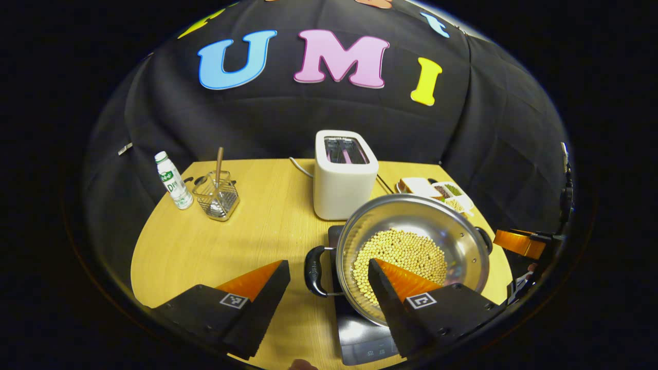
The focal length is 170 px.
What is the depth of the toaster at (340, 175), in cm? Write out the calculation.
Physical size ≈ 11.5 cm
Edge pixels: (313, 174), (376, 177)
Size in the image = √((376 - 313)² + (177 - 174)²) = 63 px
Distance = focal length × physical size / size in the image = 170 × 11.5 / 63 = 31.0 cm
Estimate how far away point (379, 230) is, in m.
0.288
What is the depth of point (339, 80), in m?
0.533
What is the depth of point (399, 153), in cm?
81.7
